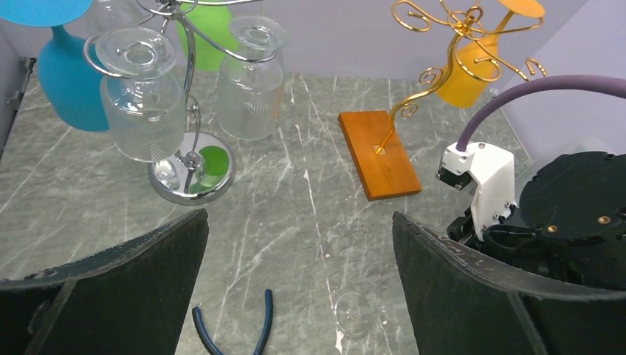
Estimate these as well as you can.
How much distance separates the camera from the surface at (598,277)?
It's 17.3 cm away.
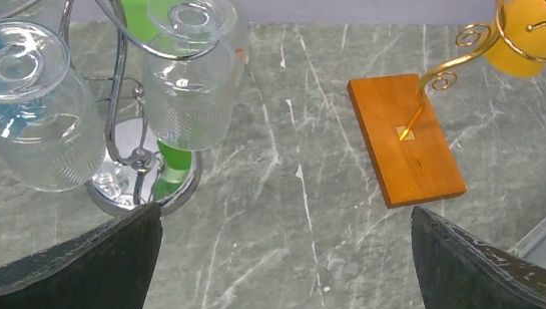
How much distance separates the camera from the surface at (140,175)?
It's 56.5 cm away.
